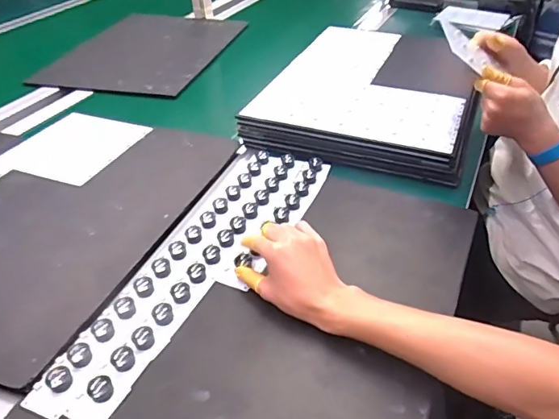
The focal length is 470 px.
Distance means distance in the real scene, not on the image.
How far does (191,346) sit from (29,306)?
7.83 inches

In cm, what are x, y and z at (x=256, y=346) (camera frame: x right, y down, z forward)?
(-2.3, 14.6, 49.9)

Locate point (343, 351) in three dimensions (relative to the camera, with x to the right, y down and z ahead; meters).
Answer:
(0.067, 0.150, 0.489)

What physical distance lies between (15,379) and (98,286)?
126mm

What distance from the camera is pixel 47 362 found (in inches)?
19.36

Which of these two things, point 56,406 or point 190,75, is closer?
point 56,406

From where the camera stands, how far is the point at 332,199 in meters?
0.679

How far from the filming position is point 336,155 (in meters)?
0.737

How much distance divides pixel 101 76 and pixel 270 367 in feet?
2.657

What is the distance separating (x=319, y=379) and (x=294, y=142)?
405 mm

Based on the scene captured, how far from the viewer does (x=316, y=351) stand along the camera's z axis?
491 millimetres

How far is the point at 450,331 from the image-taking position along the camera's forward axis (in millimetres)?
423

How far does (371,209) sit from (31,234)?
0.461 metres

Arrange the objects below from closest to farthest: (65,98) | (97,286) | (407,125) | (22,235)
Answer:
(97,286), (22,235), (407,125), (65,98)

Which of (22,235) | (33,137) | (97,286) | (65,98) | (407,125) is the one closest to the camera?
(97,286)

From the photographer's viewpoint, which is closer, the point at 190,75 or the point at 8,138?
the point at 8,138

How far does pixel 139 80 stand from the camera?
1.018m

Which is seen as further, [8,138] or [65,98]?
[65,98]

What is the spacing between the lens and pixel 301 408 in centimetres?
44.1

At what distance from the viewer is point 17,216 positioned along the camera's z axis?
0.683m

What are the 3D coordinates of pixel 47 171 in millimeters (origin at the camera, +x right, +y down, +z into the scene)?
(-361, -60, 759)

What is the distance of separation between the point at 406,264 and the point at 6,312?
47.0 centimetres

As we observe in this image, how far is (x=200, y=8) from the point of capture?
1348 millimetres
